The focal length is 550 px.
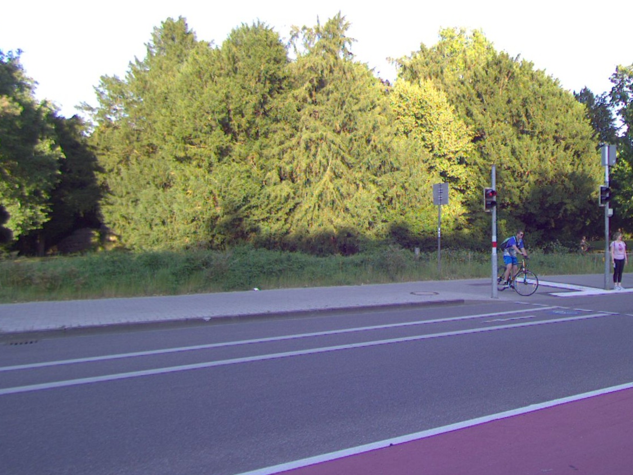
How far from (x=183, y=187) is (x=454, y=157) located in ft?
60.8

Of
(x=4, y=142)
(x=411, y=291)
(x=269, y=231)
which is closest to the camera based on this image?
(x=411, y=291)

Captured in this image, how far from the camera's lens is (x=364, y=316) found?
10.8m

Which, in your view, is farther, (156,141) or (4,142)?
(156,141)

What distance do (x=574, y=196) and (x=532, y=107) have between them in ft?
23.0

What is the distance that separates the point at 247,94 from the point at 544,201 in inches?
838

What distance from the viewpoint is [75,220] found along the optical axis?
71.9 meters

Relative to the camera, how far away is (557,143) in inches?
1442

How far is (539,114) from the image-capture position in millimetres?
37848

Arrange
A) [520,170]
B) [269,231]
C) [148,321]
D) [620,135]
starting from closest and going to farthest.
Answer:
1. [148,321]
2. [269,231]
3. [520,170]
4. [620,135]

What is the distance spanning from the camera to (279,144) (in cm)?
3637

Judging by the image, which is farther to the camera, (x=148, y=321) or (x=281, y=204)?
(x=281, y=204)

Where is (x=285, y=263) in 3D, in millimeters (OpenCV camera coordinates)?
(-945, 793, 18119)

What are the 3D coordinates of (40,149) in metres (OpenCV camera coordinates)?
(-17.94, -5.58, 39.69)

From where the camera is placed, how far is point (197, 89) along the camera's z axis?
35611mm

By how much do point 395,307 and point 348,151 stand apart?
85.2ft

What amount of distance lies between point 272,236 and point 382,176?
7.83 meters

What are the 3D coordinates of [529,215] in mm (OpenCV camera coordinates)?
(15651, -1549, 39037)

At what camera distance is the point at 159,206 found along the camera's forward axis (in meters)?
35.7

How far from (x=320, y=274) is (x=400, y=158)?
60.8 ft

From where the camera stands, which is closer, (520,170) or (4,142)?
(4,142)

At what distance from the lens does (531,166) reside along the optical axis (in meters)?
36.9

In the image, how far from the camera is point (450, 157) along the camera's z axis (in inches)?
1540
